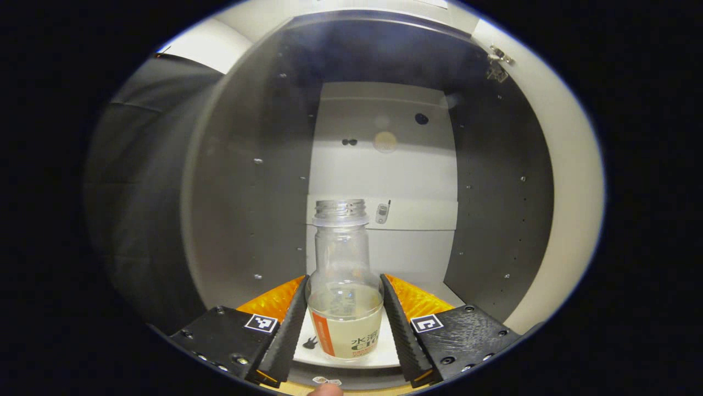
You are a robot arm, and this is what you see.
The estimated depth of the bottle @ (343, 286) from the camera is 10.0 cm.
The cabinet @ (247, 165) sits 16.6 cm from the camera.
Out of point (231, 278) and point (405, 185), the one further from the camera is point (405, 185).
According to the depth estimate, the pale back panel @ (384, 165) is 36.2 cm from the camera.
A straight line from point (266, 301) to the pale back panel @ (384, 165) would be 34.3 cm long.
